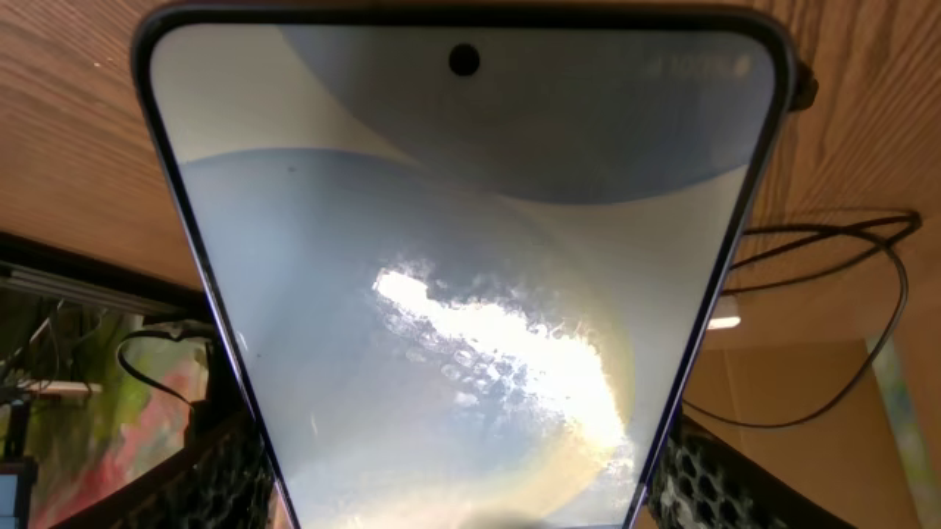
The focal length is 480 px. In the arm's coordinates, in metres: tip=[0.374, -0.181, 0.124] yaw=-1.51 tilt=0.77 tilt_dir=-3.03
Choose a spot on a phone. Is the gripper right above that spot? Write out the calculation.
Phone: pixel (462, 174)
Going straight down, the gripper lands at: (467, 434)
Error right in the picture ≈ 0.001 m
Error up in the picture ≈ 0.048 m
Picture right, in the arm's axes = (cos(yaw), sin(yaw)) = (cos(-1.51), sin(-1.51)) = (0.061, -0.998)
Picture up, in the arm's axes = (-sin(yaw), cos(yaw)) = (0.998, 0.061)
Move = error right × picture right + error up × picture up = 0.001 × (0.061, -0.998) + 0.048 × (0.998, 0.061) = (0.048, 0.002) m
New position = tip + move = (0.374, -0.181) + (0.048, 0.002) = (0.422, -0.179) m
Distance to move = √(0.048² + 0.002²) = 0.048 m
Lined up (within 0.02 m)? 0.048 ≥ 0.02, so no
